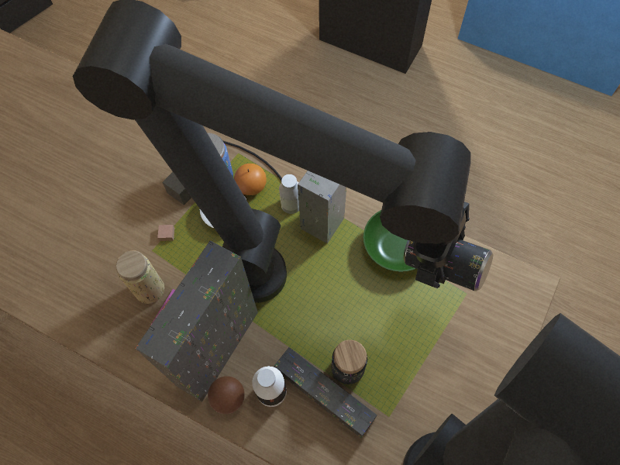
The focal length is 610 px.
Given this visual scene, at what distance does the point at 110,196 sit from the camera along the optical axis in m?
1.32

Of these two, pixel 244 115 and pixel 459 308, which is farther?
pixel 459 308

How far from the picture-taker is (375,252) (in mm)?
1241

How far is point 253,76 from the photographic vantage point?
2530 millimetres

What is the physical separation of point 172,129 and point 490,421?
20.01 inches

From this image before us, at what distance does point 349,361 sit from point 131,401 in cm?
116.3

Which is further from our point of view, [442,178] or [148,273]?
[148,273]

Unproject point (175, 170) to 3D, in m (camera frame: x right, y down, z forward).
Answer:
(-0.184, -0.085, 0.830)

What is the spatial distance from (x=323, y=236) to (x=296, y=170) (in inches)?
7.29

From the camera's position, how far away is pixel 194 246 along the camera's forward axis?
1.27 metres

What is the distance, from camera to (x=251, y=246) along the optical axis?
3.403 ft

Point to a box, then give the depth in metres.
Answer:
(325, 392), 1.097 metres

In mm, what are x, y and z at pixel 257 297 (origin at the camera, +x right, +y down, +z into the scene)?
(-102, 126, 1183)

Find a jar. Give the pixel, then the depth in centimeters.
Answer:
(139, 277), 109.9 centimeters

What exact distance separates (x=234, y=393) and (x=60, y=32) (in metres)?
2.18

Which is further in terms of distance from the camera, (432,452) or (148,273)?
(148,273)

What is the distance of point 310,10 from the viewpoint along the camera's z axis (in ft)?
8.79

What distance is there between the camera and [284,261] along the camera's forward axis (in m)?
1.21

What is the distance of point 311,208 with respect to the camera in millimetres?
1159
